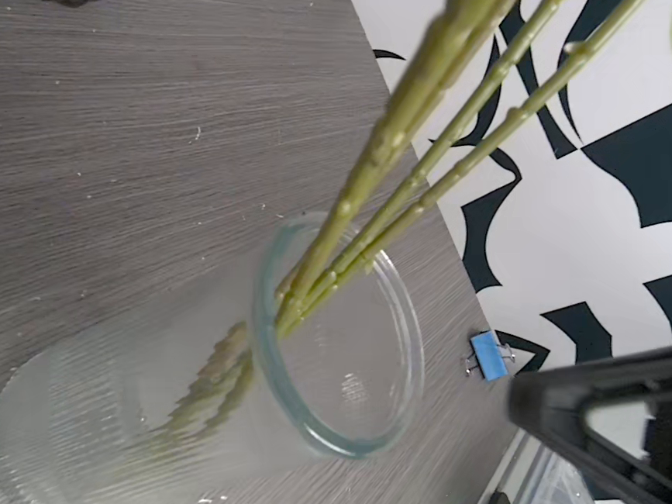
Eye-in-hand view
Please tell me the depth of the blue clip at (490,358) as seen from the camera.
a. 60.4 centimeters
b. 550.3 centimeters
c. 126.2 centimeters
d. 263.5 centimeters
a
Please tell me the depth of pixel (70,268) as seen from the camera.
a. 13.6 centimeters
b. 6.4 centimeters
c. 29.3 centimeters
c
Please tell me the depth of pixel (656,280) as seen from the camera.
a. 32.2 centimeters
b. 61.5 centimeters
b
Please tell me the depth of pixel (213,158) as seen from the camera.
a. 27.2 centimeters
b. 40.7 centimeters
b
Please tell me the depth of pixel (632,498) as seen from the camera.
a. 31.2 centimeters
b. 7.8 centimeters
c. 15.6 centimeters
c
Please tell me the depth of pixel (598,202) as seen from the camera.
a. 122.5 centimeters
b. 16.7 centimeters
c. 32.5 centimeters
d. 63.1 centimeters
d
